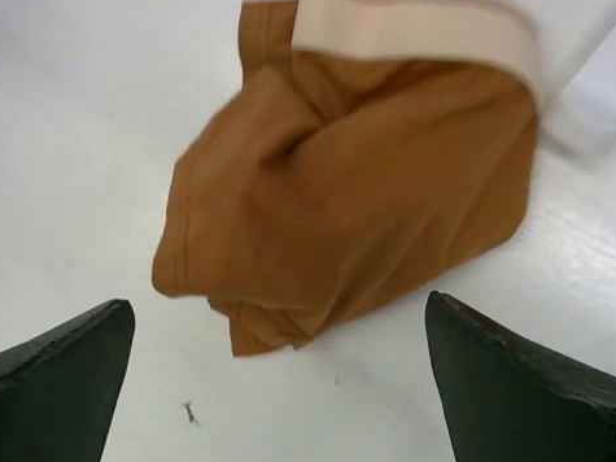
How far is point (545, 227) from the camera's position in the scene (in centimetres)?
24.8

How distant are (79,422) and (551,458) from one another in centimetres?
9.4

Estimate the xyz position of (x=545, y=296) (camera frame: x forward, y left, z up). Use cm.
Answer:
(24.8, -11.4, -3.2)

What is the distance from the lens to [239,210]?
0.732ft

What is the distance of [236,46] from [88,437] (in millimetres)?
234

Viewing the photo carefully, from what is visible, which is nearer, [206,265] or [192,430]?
[206,265]

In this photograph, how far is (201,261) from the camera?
222 mm

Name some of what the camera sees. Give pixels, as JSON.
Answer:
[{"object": "underwear", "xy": [358, 186]}]

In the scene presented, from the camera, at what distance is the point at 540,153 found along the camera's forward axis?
9.79 inches

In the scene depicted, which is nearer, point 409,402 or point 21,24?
point 409,402

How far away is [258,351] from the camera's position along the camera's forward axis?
286 millimetres

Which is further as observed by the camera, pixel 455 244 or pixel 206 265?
pixel 455 244

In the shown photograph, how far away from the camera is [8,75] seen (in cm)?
34.0

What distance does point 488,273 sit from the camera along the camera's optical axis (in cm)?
25.5

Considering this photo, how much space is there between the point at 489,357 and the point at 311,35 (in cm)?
20.2

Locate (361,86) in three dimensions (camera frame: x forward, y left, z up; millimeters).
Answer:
(253, -26, 71)

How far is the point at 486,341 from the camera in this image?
0.346 ft

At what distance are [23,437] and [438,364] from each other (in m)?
0.10
